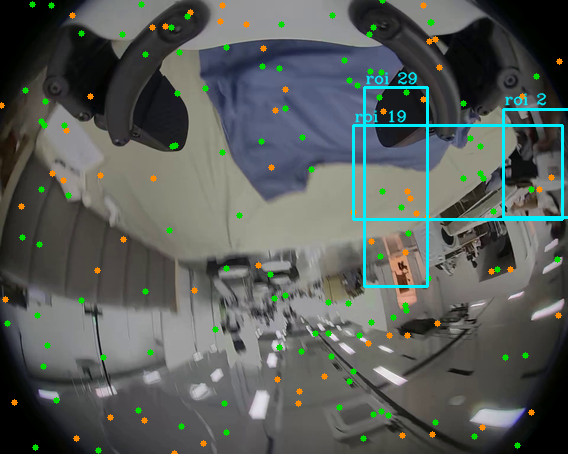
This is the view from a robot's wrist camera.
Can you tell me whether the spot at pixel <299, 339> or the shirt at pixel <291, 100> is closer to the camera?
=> The shirt at pixel <291, 100>.
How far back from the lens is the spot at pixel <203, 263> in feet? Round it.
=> 9 feet.
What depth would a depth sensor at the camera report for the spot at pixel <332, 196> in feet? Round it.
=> 2 feet.
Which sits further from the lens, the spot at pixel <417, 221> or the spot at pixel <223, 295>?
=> The spot at pixel <223, 295>.
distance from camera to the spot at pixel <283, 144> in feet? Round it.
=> 1 foot.
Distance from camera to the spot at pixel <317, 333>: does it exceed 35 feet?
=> No.
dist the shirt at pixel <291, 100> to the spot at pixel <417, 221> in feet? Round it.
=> 4 feet.
